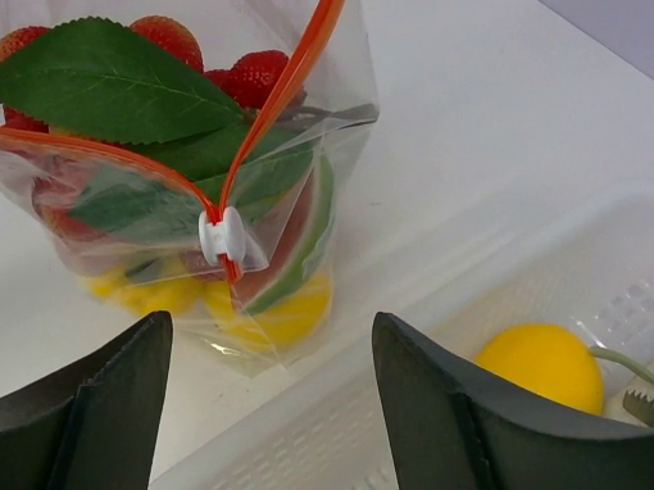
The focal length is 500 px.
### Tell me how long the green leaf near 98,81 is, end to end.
Roughly 6.9 cm.

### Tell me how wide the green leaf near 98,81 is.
Roughly 3.7 cm.

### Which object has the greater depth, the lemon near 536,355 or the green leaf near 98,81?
The lemon.

